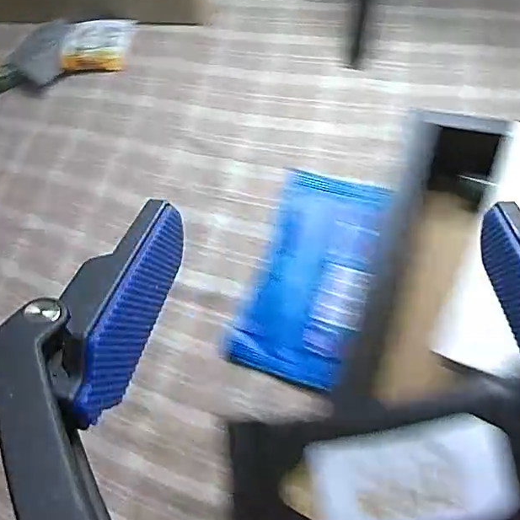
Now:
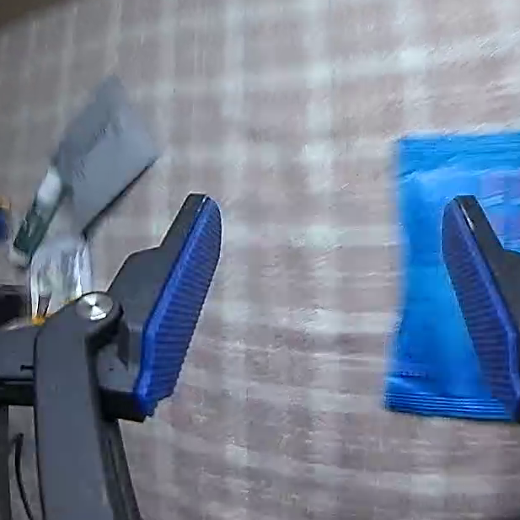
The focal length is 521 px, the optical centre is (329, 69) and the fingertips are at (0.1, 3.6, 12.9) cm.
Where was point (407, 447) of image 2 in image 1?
[228, 393]
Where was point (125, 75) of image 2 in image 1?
[116, 84]
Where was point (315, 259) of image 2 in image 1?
[207, 235]
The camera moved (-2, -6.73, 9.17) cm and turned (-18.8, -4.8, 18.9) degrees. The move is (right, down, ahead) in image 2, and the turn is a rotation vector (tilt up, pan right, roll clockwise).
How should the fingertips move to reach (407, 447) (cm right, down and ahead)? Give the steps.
Match in image 1: (228, 393)
Lens distortion: too large to triangulate
Depth by eye: about 16.9 cm
Right of the camera: about 3.2 cm
Down from the camera: about 15.4 cm
Offset = (right, down, depth) - fingertips = (3.2, 15.4, 16.9) - (0.1, 3.6, 12.9) = (3.1, 11.8, 4.0) cm
If I closed now, would that point be between the fingertips? no
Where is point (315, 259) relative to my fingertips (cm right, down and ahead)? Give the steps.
Match in image 1: (207, 235)
Lens distortion: significant, but it mostly cancels in the depth
Without the rotation = (207, 235) rotated by (18.8, 4.8, -18.9) degrees = (286, 82)
Shift in y = 82 - 259 = -177 px
Pixels from centre = 82 - 69 = 13 px
Depth = (focal length * move down - pixels from centre * move ahead) / shift = (521 * (-6.73) - 13 * 9.17) / (-177) = (-3506.33 - 119.21) / (-177) = -3625.54 / (-177) = 20.5 cm
Right of the camera: about -0.6 cm
Down from the camera: about 7.8 cm
Offset = (right, down, depth) - fingertips = (-0.6, 7.8, 20.5) - (0.1, 3.6, 12.9) = (-0.7, 4.2, 7.6) cm
If I closed now, would that point be between the fingertips? no
